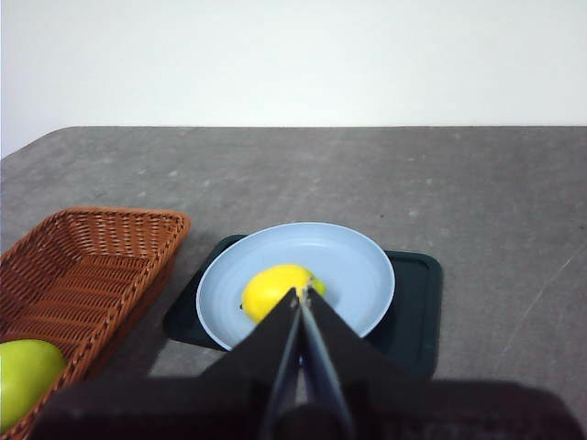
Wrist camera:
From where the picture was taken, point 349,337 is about 10 centimeters away.
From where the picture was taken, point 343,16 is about 67 centimeters away.
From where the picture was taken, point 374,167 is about 64 centimeters away.
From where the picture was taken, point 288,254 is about 47 centimeters away.
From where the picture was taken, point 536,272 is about 42 centimeters away.
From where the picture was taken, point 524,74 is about 65 centimeters away.
